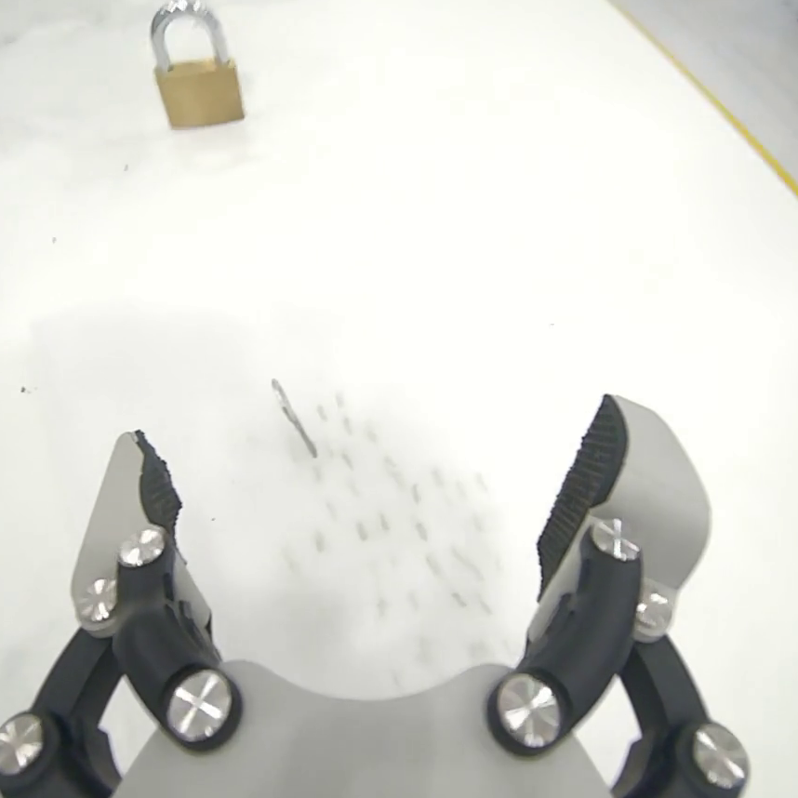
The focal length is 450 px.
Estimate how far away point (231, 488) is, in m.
0.184
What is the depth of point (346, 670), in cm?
16.2
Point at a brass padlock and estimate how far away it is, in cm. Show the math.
Pixel: (199, 91)
Opposite edges: (156, 68), (228, 56)
Apparent size = sqrt((228 - 156)^2 + (68 - 56)^2) = 73 px
Real size: about 4.0 cm
Distance = focal length * real size / apparent size = 450 * 4.0 / 73 = 24.7 cm
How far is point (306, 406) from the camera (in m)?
0.199
